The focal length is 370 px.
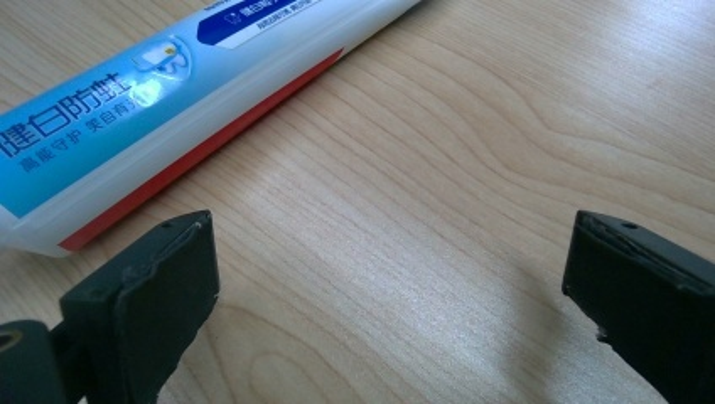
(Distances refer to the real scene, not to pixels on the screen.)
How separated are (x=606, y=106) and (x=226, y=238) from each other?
14.5cm

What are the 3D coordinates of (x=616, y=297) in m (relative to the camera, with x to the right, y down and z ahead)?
(0.051, 0.019, 0.071)

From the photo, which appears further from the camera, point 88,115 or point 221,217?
point 221,217

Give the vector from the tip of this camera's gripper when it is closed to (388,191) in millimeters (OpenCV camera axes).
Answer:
(2, -10, 10)

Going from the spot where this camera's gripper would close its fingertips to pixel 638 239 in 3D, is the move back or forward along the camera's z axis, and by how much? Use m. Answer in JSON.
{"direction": "back", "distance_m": 0.045}

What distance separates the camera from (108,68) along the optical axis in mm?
101

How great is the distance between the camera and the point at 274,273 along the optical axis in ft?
0.361

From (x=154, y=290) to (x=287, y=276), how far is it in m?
0.051

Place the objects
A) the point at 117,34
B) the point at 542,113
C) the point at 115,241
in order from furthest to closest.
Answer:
the point at 117,34
the point at 542,113
the point at 115,241

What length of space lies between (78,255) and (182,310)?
68 mm

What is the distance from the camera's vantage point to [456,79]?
0.476 feet

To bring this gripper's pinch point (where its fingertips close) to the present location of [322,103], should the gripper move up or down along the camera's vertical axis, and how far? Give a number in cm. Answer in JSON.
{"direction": "up", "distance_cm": 4.4}

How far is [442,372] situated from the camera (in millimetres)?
97

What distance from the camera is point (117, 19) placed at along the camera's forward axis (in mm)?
166

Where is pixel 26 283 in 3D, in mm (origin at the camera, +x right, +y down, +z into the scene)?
(-99, 25, 109)

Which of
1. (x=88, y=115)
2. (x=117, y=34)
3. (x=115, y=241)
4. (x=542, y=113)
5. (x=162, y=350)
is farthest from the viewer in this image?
(x=117, y=34)

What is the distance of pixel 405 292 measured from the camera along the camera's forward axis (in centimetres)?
10.7

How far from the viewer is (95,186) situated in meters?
0.095

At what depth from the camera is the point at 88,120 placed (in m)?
0.094

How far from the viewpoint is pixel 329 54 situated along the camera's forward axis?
135mm

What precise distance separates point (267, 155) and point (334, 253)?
4.4 cm

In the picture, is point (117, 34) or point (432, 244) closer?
point (432, 244)

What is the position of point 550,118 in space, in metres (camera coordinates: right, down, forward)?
(0.072, -0.031, 0.135)

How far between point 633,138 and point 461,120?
0.201 feet

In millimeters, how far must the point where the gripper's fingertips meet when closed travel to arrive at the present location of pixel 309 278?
28

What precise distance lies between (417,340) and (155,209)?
0.303 feet

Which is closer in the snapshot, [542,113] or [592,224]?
[592,224]
